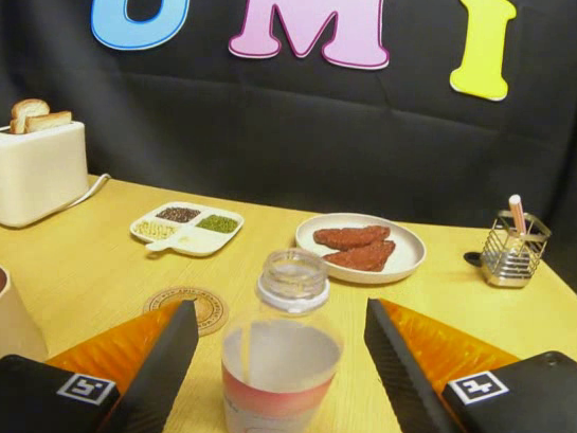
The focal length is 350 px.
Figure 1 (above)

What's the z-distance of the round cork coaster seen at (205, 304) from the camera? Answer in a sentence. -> I'd estimate 0.342 meters.
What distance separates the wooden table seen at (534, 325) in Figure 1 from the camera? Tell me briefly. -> 0.326 meters from the camera.
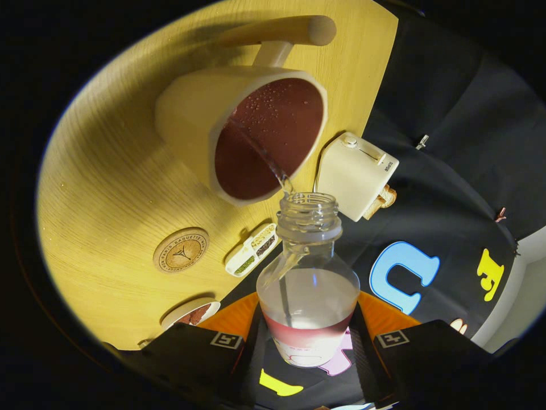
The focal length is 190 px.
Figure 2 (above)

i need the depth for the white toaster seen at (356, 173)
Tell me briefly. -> Roughly 0.342 meters from the viewpoint.
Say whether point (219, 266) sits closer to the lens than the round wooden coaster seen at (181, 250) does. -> No
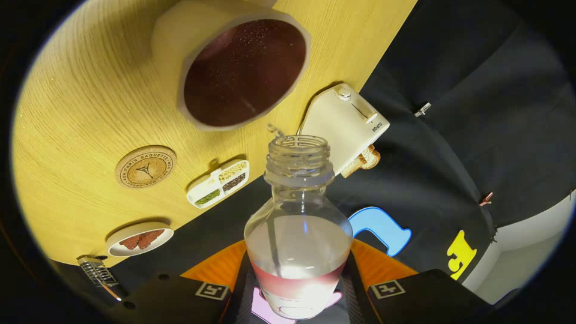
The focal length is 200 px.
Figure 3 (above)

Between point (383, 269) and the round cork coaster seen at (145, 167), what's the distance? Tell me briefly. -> ~0.271 meters
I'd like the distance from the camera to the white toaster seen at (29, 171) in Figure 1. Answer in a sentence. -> That's 0.424 meters.
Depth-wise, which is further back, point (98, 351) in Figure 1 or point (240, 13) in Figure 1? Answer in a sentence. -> It's point (240, 13) in Figure 1.
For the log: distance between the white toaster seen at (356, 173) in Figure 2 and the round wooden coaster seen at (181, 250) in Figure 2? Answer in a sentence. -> I'd say 0.343 meters.
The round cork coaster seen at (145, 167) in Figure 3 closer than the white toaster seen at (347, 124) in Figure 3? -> Yes
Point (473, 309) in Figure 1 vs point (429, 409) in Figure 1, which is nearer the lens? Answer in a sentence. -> Point (429, 409) in Figure 1 is closer to the camera.
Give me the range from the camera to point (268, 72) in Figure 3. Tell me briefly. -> Looks like 0.108 meters.
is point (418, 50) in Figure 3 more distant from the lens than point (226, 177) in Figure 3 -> Yes
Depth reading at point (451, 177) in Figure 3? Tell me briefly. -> Close to 0.775 meters.
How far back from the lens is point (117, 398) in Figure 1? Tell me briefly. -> Estimated at 0.074 meters.
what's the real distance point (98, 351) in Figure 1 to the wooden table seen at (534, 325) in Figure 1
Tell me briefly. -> About 0.438 meters apart.
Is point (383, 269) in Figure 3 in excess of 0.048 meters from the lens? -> Yes
